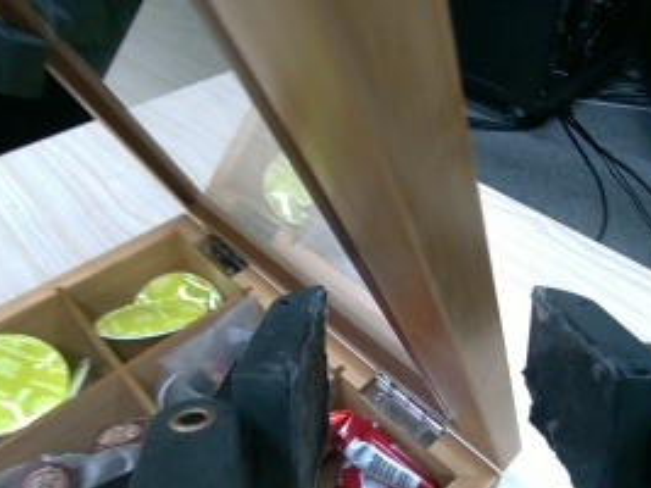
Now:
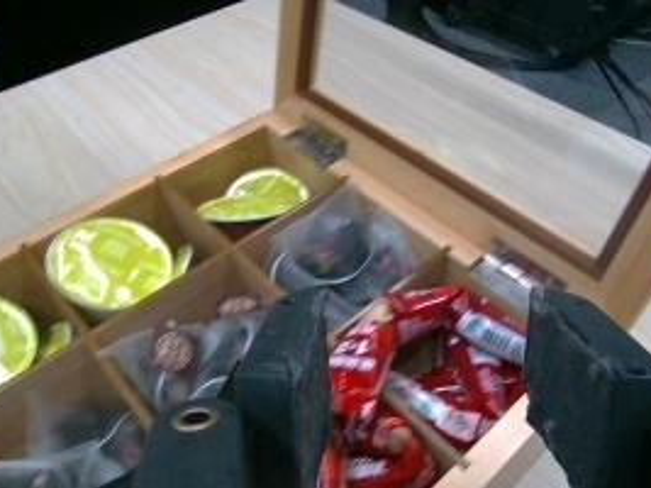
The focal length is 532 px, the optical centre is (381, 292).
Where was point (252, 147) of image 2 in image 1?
[163, 252]
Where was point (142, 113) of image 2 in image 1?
[78, 201]
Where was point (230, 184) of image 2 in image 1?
[140, 289]
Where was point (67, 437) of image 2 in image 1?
out of view
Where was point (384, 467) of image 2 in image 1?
out of view
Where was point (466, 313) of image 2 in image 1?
[353, 440]
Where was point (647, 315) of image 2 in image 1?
hidden
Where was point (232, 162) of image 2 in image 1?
[142, 268]
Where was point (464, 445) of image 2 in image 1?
out of view
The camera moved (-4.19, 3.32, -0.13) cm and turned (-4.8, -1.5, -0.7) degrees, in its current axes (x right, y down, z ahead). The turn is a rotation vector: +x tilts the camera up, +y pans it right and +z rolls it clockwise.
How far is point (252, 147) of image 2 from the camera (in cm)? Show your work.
Match in image 1: (163, 252)
Lens distortion: small
Corrected for the turn = (163, 252) rotated by (4.8, 1.5, 0.7) degrees = (178, 205)
Parallax in x = 178 - 252 = -74 px
Pixels from centre = 178 - 381 = -203 px
Depth = (focal length * move right - pixels from centre * move ahead) / parallax = (532 * (-4.19) - (-203) * (-0.13)) / (-74) = (-2229.08 - 26.39) / (-74) = -2255.47 / (-74) = 30.5 cm
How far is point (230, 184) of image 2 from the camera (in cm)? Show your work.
Match in image 1: (140, 289)
Lens distortion: small
Corrected for the turn = (140, 289) rotated by (4.8, 1.5, 0.7) degrees = (156, 242)
Parallax in x = 156 - 230 = -74 px
Pixels from centre = 156 - 381 = -225 px
Depth = (focal length * move right - pixels from centre * move ahead) / parallax = (532 * (-4.19) - (-225) * (-0.13)) / (-74) = (-2229.08 - 29.25) / (-74) = -2258.33 / (-74) = 30.5 cm
